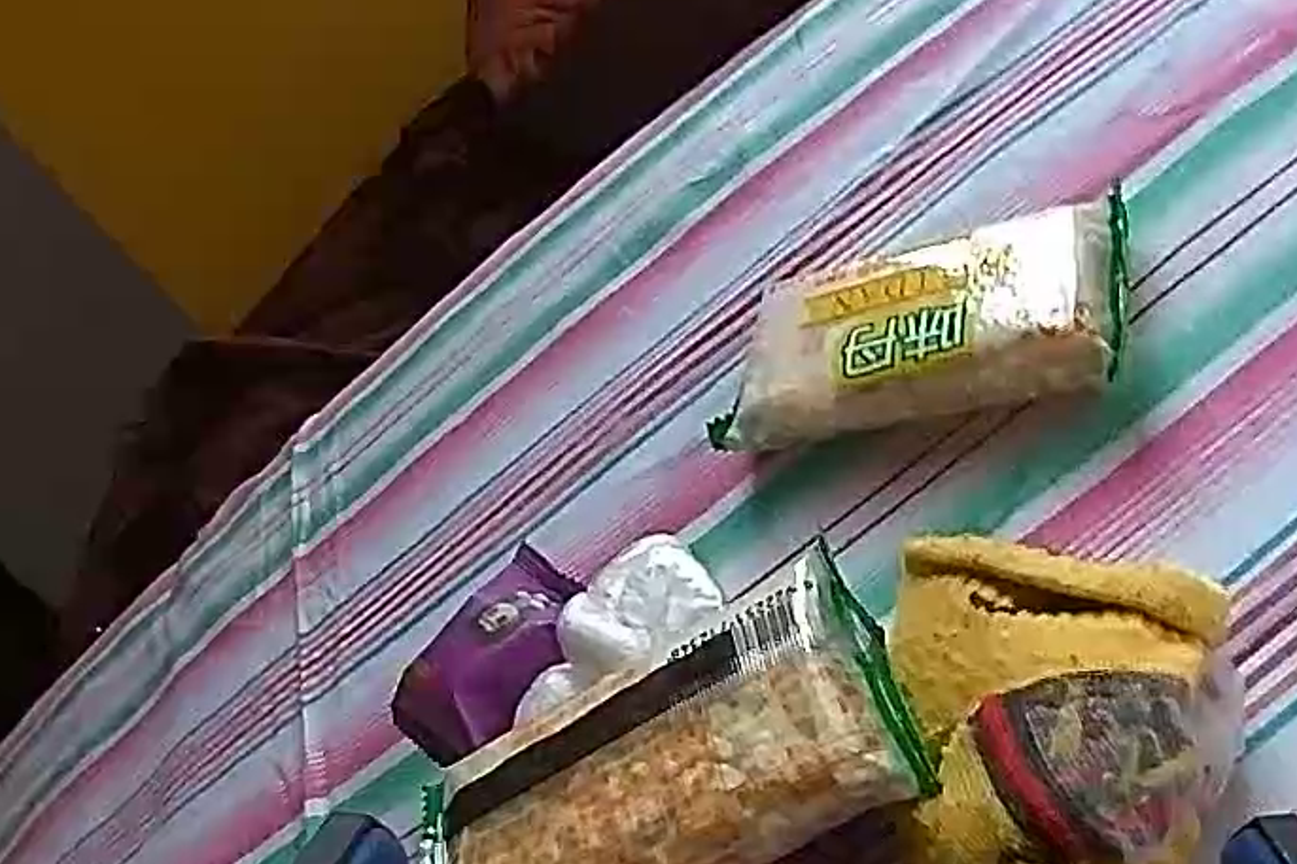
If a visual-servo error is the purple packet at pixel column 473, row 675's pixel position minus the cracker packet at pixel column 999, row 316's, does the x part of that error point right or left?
left
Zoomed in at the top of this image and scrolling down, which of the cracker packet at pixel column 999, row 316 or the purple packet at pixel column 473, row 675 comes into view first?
the cracker packet
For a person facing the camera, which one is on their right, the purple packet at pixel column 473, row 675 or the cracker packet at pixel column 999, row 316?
the purple packet
